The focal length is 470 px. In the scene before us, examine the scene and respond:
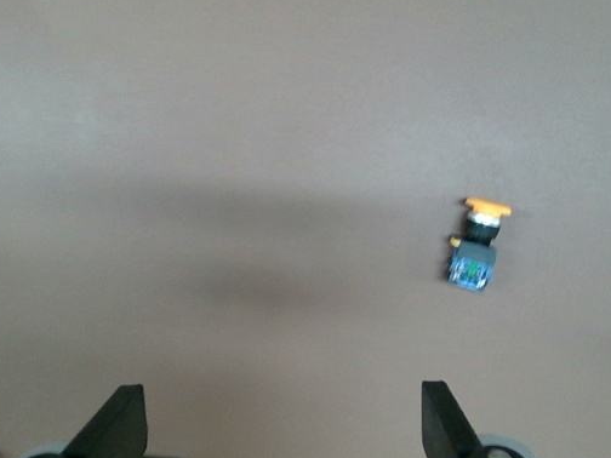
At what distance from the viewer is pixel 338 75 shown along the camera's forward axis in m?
0.425

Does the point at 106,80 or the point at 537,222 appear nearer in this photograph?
the point at 537,222

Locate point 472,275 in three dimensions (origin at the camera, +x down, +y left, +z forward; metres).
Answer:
(0.040, -0.144, 0.402)

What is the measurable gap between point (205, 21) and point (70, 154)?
189 mm

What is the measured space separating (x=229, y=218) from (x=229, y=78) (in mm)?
133

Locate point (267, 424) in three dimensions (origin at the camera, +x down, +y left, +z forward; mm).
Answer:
(195, 38, 470)

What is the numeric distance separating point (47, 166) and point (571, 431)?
1.860 feet

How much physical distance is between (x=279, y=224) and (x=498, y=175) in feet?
0.672

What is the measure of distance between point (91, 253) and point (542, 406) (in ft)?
1.510

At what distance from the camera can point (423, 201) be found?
16.77 inches

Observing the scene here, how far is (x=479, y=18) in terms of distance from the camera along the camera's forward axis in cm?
40.2

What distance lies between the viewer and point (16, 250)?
1.613 ft

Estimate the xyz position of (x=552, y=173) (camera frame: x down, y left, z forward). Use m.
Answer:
(-0.049, -0.218, 0.407)

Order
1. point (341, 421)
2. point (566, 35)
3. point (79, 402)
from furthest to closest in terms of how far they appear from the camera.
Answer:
point (79, 402)
point (341, 421)
point (566, 35)

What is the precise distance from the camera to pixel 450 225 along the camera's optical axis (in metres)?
0.425

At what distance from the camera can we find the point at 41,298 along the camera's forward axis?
1.618 feet

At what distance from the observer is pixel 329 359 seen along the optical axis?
0.454 meters

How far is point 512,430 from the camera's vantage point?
0.434m

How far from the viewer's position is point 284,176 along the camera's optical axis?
1.452 feet

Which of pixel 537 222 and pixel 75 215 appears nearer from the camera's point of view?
pixel 537 222

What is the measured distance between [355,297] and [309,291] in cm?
4.4

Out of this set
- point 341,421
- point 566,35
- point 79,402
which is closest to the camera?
point 566,35

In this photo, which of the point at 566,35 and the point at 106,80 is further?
the point at 106,80
